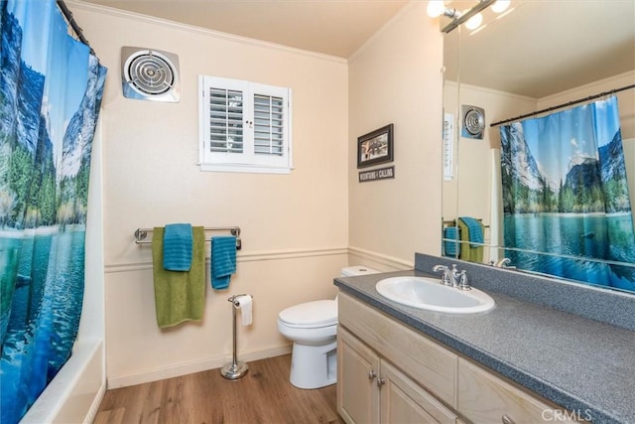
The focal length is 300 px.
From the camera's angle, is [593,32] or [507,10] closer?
[593,32]

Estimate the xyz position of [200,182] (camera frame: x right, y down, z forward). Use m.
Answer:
(-0.83, -0.21, 2.12)

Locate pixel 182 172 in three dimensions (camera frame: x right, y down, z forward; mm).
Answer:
(-949, -278, 2076)

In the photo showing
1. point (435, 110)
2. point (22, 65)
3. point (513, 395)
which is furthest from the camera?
point (435, 110)

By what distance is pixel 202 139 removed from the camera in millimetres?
2107

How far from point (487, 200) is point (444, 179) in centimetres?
26

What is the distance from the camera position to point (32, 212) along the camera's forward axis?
1163mm

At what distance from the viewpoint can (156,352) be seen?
204 centimetres

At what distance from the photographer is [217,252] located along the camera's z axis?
81.0 inches

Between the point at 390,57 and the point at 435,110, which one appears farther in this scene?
the point at 390,57

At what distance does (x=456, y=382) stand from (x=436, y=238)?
92 centimetres

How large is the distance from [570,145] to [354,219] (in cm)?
154

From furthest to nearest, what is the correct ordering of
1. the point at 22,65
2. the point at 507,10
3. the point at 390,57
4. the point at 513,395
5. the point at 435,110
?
1. the point at 390,57
2. the point at 435,110
3. the point at 507,10
4. the point at 22,65
5. the point at 513,395

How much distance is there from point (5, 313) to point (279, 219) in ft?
5.15

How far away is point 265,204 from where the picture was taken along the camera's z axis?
90.7 inches

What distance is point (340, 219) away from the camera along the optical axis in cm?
257

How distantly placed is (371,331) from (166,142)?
1.78m

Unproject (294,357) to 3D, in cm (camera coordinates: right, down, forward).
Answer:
(-16, 98, 199)

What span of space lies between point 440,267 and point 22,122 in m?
1.82

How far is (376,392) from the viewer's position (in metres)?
1.27

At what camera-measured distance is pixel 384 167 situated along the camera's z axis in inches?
82.3

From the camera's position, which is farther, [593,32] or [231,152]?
[231,152]

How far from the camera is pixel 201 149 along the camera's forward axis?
6.91 feet
